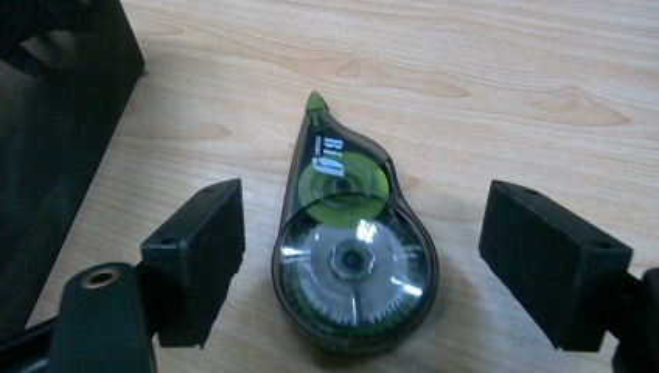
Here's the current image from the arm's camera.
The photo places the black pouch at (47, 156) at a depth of 110 mm.
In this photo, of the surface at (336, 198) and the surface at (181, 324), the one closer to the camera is the surface at (181, 324).
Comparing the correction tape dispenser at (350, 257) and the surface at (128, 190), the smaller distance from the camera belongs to the correction tape dispenser at (350, 257).
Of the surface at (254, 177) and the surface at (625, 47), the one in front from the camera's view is the surface at (254, 177).
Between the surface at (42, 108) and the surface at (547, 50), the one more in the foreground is the surface at (42, 108).
